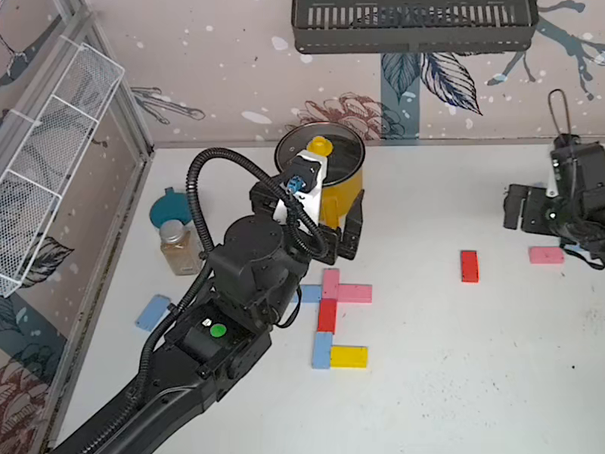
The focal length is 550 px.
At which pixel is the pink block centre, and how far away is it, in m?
(346, 293), 0.986 m
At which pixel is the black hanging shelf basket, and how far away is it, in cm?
(350, 13), 108.3 cm
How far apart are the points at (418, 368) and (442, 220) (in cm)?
29.6
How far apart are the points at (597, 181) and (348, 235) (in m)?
0.31
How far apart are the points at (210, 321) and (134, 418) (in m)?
0.11
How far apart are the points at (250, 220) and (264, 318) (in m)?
0.11
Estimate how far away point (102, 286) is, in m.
1.06
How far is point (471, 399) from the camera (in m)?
0.87
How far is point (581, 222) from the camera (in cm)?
65.2
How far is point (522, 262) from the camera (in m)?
1.04
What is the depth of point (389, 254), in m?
1.06
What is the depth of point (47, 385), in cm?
92.9
